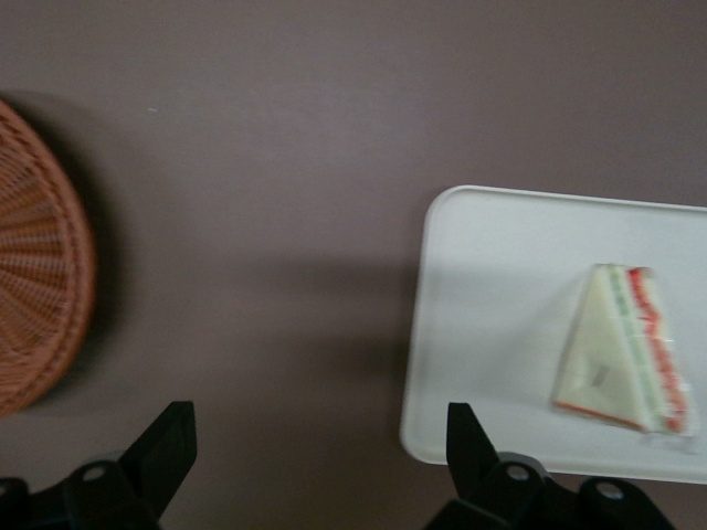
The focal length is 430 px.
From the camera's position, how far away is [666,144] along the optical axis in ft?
1.21

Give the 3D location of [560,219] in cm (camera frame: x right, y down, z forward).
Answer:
(18.1, -4.6, 37.9)

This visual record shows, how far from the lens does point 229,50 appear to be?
354 millimetres

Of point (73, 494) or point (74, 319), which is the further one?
point (74, 319)

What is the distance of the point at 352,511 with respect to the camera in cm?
43.5

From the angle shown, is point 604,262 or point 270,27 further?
point 604,262

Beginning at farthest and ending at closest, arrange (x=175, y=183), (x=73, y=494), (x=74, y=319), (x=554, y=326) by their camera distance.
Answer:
(x=554, y=326), (x=175, y=183), (x=74, y=319), (x=73, y=494)

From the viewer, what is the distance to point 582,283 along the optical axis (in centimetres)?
39.0

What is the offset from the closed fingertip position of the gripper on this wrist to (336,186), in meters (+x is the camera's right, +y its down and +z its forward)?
(-0.006, -0.127, 0.212)

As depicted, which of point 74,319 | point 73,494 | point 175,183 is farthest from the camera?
point 175,183

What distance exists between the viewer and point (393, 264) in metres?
0.39

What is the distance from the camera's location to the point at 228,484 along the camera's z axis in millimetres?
429

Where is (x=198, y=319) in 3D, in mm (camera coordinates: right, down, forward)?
(-147, 45, 397)

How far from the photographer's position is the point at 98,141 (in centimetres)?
36.6

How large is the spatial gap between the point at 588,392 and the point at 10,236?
532 mm

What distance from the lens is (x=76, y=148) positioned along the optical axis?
367 millimetres

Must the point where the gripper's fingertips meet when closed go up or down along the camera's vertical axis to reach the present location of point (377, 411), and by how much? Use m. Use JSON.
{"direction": "down", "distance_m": 0.084}

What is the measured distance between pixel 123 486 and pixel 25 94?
0.39 metres

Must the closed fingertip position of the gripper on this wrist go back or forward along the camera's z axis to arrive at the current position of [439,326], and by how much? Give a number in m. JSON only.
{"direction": "forward", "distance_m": 0.233}

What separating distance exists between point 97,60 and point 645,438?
0.61m

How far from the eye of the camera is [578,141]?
0.37m

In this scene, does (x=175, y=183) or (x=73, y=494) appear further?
(x=175, y=183)

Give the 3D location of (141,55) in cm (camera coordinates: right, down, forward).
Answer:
(-17.9, -17.9, 35.4)

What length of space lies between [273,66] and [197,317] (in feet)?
0.76

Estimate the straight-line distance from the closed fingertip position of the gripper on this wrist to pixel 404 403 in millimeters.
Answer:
266

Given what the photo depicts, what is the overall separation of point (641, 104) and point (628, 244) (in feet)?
0.39

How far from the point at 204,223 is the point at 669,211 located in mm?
414
